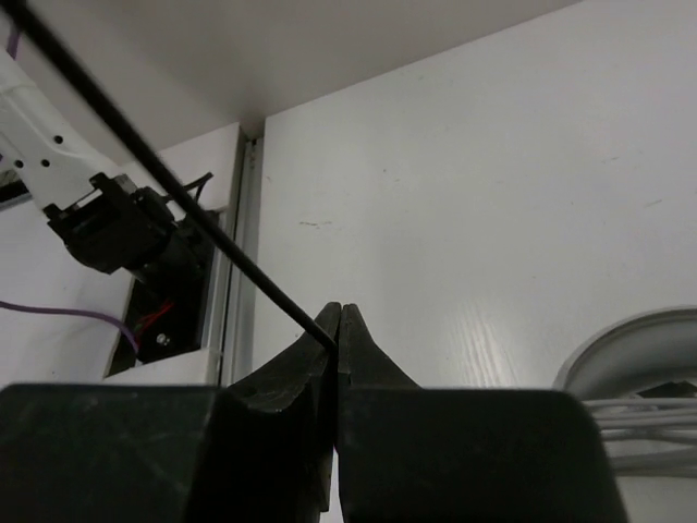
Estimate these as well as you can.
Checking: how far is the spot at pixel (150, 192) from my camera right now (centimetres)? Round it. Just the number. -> 39
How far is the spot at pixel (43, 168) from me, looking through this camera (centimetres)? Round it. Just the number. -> 35
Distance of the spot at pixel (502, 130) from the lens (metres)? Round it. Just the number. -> 0.48
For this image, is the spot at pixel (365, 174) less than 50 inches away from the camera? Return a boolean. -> True
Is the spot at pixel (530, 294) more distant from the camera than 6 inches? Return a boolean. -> True
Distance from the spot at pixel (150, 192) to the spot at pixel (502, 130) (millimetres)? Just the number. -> 372
